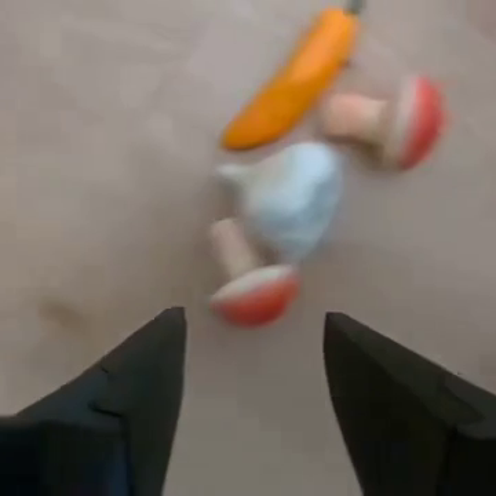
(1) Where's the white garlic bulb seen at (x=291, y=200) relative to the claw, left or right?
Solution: Confirmed: right.
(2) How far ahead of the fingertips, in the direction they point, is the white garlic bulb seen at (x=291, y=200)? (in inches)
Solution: Close to 1.0 in.
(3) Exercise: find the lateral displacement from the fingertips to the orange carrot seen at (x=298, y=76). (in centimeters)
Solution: Should be 1.5 cm to the right.
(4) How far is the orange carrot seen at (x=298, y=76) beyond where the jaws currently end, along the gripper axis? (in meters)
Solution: Something like 0.053 m.
